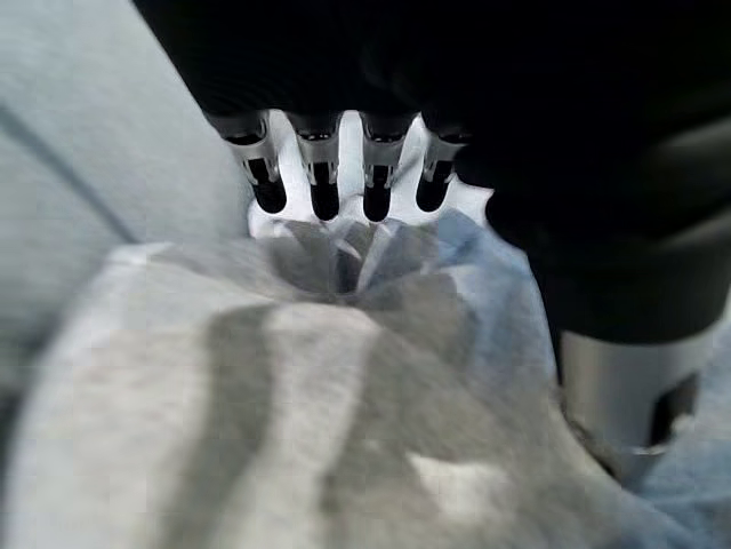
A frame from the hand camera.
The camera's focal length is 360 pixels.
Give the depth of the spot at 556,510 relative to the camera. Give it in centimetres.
7.7 cm
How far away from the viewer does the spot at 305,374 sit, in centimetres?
9.0 cm
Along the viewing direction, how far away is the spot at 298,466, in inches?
2.8 in
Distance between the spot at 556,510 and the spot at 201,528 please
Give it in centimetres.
7.1 cm
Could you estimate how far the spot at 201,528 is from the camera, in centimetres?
6.2 cm
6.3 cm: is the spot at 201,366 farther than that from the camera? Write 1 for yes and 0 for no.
1
